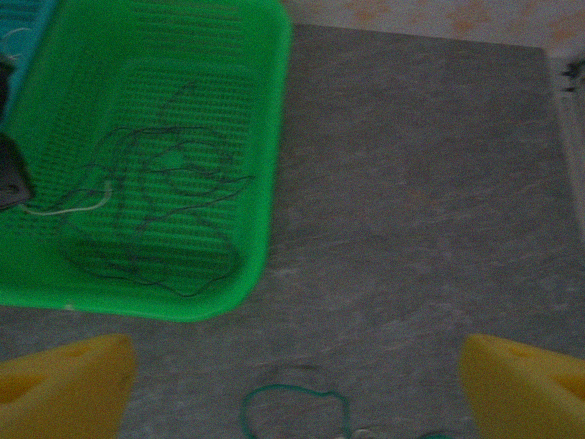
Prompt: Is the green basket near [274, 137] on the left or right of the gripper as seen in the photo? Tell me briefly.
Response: Left.

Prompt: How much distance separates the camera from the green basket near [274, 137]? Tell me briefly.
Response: Maybe 34.3 centimeters.

